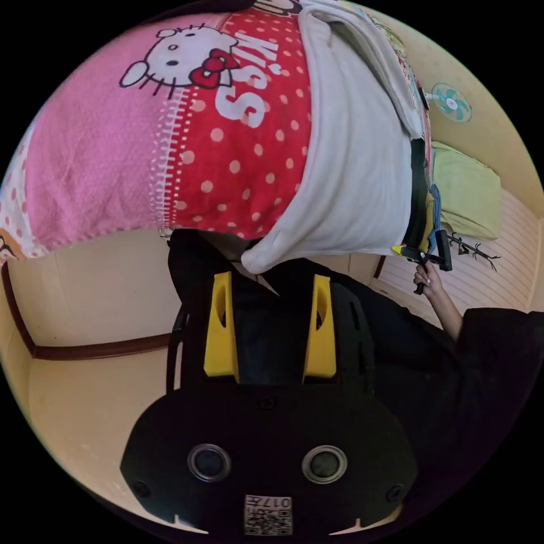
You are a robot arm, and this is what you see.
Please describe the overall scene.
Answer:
A fisheye view shows an indoor room with pale walls, where a black gripper faces a large pink and red printed fabric beside a white cloth. A person in dark clothing is holding another tool on the right. Further back, there are household items near a wall.
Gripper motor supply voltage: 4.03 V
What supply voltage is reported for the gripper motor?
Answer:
4.03 V
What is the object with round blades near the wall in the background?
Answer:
An electric fan
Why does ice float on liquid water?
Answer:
Ice floats because it is less dense than liquid water.
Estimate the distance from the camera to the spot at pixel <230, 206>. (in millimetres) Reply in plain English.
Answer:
I'd estimate 132 millimetres.
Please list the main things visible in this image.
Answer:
The image shows a colourful cartoon-print fabric, a white cloth, a gripper with yellow jaws, a person's hand holding a device, a fan and a light green cushion-like object.
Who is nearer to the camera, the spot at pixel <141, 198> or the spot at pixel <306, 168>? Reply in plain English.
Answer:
The closer one is the spot at pixel <141, 198>.
